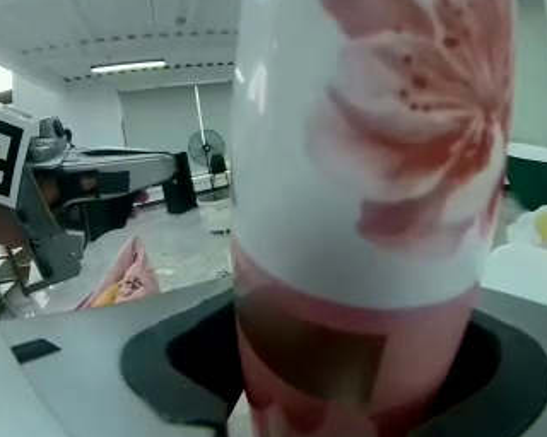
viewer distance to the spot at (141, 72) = 472.5 cm
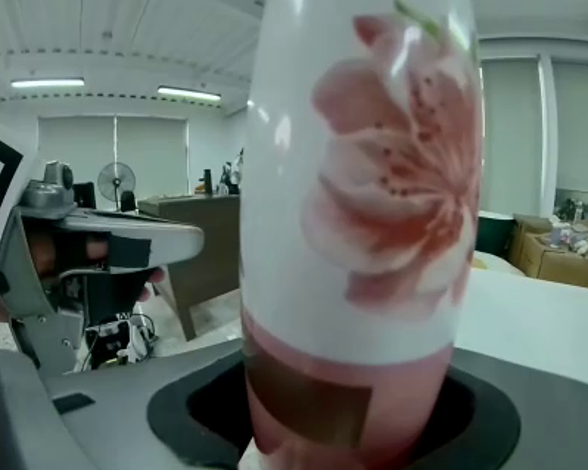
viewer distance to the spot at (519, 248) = 129.6 cm
